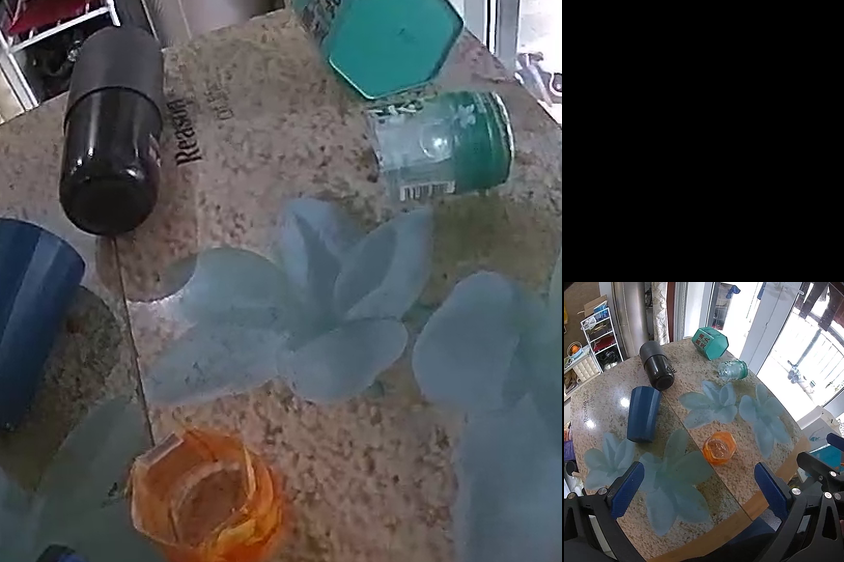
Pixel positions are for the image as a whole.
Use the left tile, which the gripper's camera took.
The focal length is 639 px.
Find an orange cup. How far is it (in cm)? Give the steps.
Position in the image: (208, 502)
Endpoints: (156, 447), (264, 559)
Apparent size = √((264 - 156)² + (559 - 447)²) = 156 px
Physical size ≈ 7.2 cm
Depth = focal length · physical size / apparent size = 639 · 7.2 / 156 = 29.5 cm
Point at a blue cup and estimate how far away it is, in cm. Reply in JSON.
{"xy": [3, 323], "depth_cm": 32.3}
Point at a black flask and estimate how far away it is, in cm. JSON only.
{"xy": [112, 131], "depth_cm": 37.4}
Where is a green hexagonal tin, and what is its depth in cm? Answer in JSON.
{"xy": [379, 17], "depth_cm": 39.5}
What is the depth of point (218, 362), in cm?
35.7
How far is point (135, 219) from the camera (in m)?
0.394
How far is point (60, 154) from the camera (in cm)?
47.2
